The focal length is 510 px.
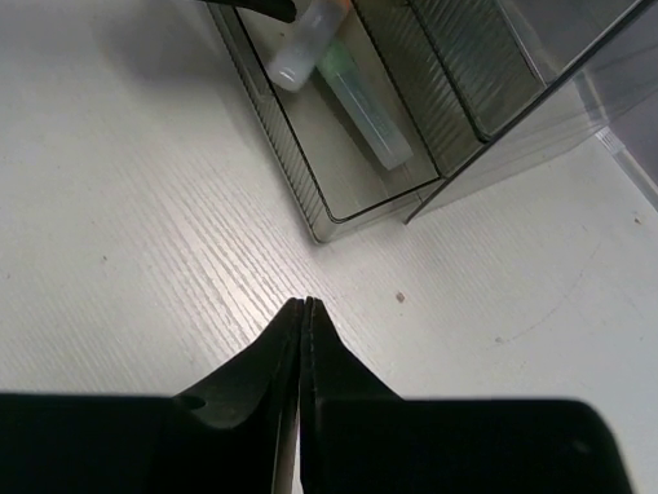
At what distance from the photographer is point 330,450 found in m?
0.032

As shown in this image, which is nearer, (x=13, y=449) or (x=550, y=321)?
(x=13, y=449)

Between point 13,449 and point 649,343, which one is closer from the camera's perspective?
point 13,449

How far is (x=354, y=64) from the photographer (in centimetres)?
35.8

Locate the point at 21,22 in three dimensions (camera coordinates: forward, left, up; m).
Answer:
(0.335, 0.205, 0.150)

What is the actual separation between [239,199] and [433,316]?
0.149 metres

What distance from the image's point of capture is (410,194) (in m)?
0.301

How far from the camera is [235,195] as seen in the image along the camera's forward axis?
1.088ft

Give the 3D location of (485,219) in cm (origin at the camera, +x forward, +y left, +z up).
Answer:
(36.3, -11.2, 2.0)

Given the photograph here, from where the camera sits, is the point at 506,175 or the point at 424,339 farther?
the point at 506,175

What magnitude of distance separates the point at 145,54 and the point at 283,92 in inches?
3.83

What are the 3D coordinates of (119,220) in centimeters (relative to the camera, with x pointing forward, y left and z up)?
(31.3, 13.0, 1.6)

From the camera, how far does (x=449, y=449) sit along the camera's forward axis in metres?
0.032

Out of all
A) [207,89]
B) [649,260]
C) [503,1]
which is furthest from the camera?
[649,260]

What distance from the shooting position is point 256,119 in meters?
0.349

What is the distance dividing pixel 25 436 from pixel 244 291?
0.939ft

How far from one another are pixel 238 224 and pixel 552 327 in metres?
0.227

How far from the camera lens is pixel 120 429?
3.2 cm

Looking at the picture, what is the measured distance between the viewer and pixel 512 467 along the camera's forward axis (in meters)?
0.031

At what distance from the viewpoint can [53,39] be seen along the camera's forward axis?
0.336m

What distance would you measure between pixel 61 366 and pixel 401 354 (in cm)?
20.3

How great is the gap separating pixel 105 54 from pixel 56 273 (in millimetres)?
152

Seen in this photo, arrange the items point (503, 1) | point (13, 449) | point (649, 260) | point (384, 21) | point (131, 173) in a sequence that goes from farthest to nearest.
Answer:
point (649, 260) → point (131, 173) → point (384, 21) → point (503, 1) → point (13, 449)
